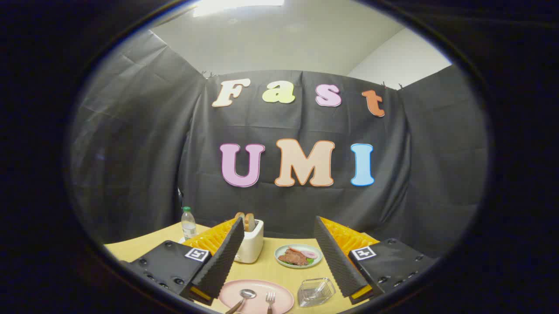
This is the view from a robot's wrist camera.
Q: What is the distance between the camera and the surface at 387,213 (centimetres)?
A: 71.7 centimetres
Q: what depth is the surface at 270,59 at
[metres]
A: 1.557 metres
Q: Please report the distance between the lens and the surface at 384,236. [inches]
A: 27.0 inches
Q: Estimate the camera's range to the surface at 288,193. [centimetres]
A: 81.4 centimetres
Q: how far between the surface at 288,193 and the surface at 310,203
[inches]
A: 6.0 inches
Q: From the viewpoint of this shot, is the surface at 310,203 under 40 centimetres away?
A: nope
